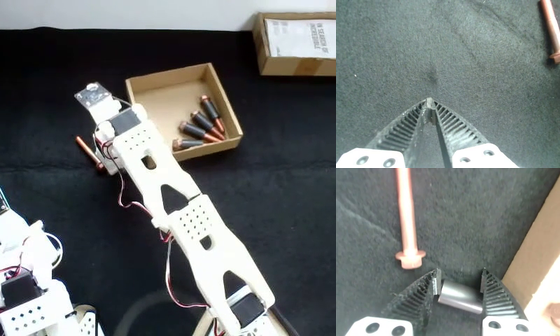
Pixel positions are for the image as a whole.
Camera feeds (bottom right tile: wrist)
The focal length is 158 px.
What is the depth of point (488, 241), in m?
0.14
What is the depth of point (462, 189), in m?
0.12
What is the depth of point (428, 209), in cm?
13.0
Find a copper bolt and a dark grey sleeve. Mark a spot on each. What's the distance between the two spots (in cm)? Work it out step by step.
Copper bolt: pixel (407, 217), depth ~ 12.4 cm
Dark grey sleeve: pixel (459, 297), depth ~ 13.0 cm
Offset in the image plane ~ 7.6 cm
Depth offset = 13.0 - 12.4 = 0.6 cm
Distance = sqrt(offset in the image plane**2 + depth offset**2) = sqrt(7.6**2 + 0.6**2) = 7.6 cm
